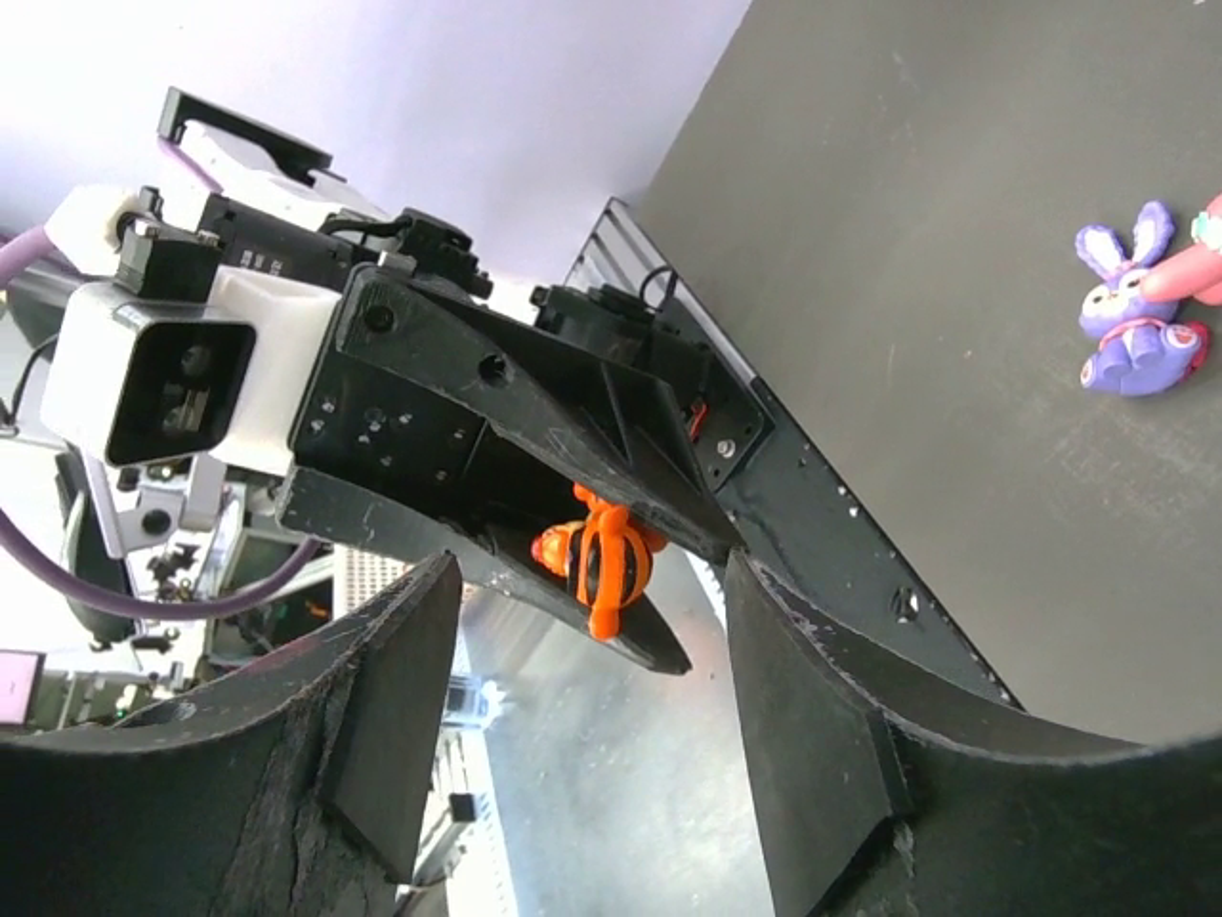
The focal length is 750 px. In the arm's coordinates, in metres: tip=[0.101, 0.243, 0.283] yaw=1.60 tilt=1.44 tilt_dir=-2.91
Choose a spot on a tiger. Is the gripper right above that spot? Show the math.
Tiger: pixel (604, 556)
Going straight down, the gripper lands at: (1171, 696)
Offset right in the picture: about -0.025 m
Offset up in the picture: about 0.014 m
Picture right, in the arm's axes = (cos(yaw), sin(yaw)) = (cos(1.60), sin(1.60)) = (-0.029, 1.000)
Picture up, in the arm's axes = (-sin(yaw), cos(yaw)) = (-1.000, -0.029)
Move = offset right * picture right + offset up * picture up = -0.025 * (-0.029, 1.000) + 0.014 * (-1.000, -0.029) = (-0.013, -0.025) m
Goal = tip + move = (0.101, 0.243) + (-0.013, -0.025) = (0.088, 0.218) m
Length of the move = sqrt((-0.013)^2 + (-0.025)^2) = 0.028 m
Lined up (within 0.02 m)? 0.028 >= 0.02, so no
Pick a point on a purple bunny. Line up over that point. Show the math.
Purple bunny: pixel (1131, 306)
Going straight down, the gripper lands at: (1171, 696)
Offset right in the picture: about 0.042 m (as if seen from straight overhead; perspective puts the point's pixel left of the landing spot)
Offset up in the picture: about 0.150 m
Picture right, in the arm's axes = (cos(yaw), sin(yaw)) = (cos(1.60), sin(1.60)) = (-0.029, 1.000)
Picture up, in the arm's axes = (-sin(yaw), cos(yaw)) = (-1.000, -0.029)
Move = offset right * picture right + offset up * picture up = 0.042 * (-0.029, 1.000) + 0.150 * (-1.000, -0.029) = (-0.151, 0.038) m
Goal = tip + move = (0.101, 0.243) + (-0.151, 0.038) = (-0.050, 0.281) m
Length of the move = sqrt((-0.151)^2 + 0.038^2) = 0.156 m
Lined up before moving (within 0.02 m)? 0.156 >= 0.02, so no
